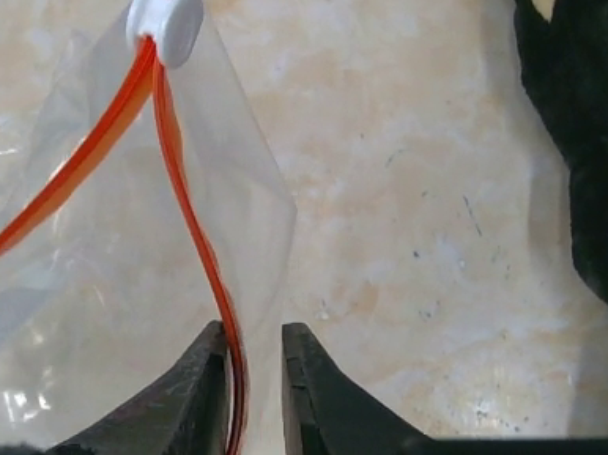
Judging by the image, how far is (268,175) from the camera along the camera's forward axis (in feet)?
1.194

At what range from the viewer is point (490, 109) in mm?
367

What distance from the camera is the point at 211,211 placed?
359 mm

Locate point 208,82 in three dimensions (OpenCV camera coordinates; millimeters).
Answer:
(-58, -88, 376)

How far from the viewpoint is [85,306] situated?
34.9 centimetres

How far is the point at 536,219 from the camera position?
0.354 meters

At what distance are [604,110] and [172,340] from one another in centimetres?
25.2

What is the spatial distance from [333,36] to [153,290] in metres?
0.186

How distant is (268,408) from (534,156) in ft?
0.683

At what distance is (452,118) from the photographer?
1.204 feet

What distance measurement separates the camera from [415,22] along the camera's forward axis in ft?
1.243

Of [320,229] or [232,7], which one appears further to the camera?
[232,7]

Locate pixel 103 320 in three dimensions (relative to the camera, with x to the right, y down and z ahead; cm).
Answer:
(-11.6, 5.3, 34.8)

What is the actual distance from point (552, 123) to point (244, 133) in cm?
16.9

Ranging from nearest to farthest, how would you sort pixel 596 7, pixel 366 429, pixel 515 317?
pixel 366 429, pixel 596 7, pixel 515 317

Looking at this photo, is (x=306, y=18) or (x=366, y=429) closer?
(x=366, y=429)

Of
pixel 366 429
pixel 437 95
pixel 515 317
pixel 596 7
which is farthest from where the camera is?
pixel 437 95

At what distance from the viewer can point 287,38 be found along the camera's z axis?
380 mm

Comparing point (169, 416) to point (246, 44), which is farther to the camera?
point (246, 44)

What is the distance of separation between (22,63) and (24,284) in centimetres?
14.0

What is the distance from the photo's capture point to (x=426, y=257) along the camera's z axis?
0.352 metres

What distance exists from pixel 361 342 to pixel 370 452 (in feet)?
0.907

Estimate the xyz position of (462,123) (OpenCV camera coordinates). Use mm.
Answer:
(92, -60, 366)
